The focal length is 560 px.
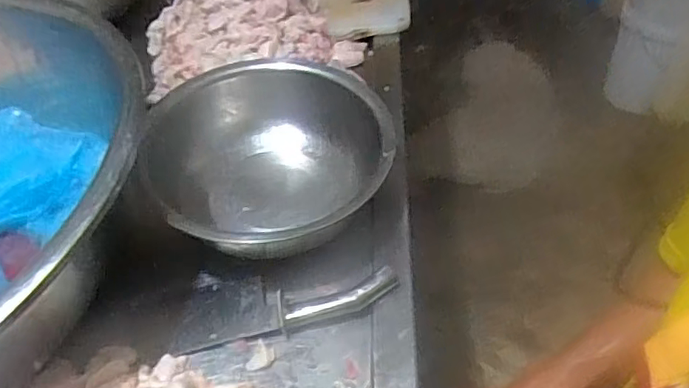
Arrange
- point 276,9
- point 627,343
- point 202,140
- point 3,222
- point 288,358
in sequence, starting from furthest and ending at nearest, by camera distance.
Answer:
point 276,9
point 202,140
point 3,222
point 288,358
point 627,343

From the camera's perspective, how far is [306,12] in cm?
109.8

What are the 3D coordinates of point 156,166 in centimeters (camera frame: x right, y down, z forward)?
(-25.9, -3.8, 76.5)

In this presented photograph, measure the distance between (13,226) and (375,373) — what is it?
0.529 m

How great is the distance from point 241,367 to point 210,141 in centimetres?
36.4

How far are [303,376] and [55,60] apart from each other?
0.607 metres

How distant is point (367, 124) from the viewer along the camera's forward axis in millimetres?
874

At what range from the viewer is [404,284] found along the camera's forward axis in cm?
67.8

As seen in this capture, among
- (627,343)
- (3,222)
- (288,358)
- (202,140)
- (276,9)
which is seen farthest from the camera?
(276,9)

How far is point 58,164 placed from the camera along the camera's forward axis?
2.478ft

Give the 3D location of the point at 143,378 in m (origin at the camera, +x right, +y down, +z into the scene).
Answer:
(-0.222, 0.202, 0.613)

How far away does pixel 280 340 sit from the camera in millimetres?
672

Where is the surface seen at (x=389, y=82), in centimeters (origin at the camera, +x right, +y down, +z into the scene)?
(8.1, -19.8, 99.0)

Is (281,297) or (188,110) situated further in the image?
(188,110)

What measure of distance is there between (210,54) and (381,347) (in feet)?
1.893

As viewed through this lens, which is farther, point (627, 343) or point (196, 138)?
point (196, 138)

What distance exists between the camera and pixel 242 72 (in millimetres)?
844

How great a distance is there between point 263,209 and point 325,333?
0.747ft

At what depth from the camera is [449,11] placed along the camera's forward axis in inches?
44.81

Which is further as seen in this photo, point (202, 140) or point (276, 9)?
point (276, 9)

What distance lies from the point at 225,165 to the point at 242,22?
0.916 feet

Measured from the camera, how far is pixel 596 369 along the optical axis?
1.450 ft

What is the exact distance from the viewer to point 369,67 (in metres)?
1.046
